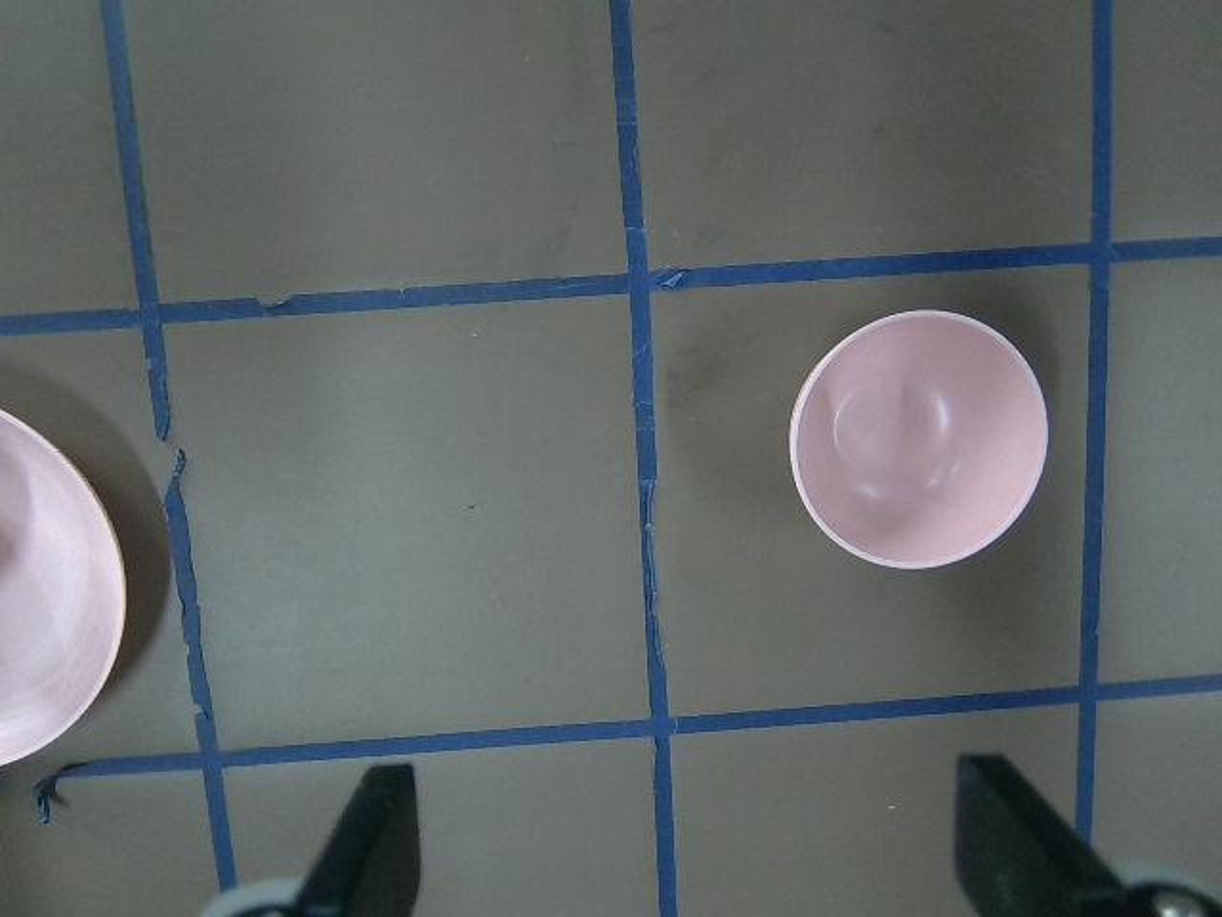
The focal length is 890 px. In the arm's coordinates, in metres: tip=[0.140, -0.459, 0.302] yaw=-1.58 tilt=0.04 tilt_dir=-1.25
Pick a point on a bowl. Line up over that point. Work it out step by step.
Bowl: at (919, 428)
Spot straight below the gripper: (621, 519)
Offset right in the picture ≈ 0.153 m
Offset up in the picture ≈ 0.044 m
Picture right, in the arm's axes = (cos(yaw), sin(yaw)) = (cos(-1.58), sin(-1.58)) = (-0.009, -1.000)
Picture up, in the arm's axes = (-sin(yaw), cos(yaw)) = (1.000, -0.009)
Move = offset right × picture right + offset up × picture up = 0.153 × (-0.009, -1.000) + 0.044 × (1.000, -0.009) = (0.043, -0.153) m
New position = tip + move = (0.140, -0.459) + (0.043, -0.153) = (0.183, -0.612) m
Length of the move = √(0.043² + (-0.153)²) = 0.159 m
Lined up to begin with (within 0.02 m)? 0.159 ≥ 0.02, so no
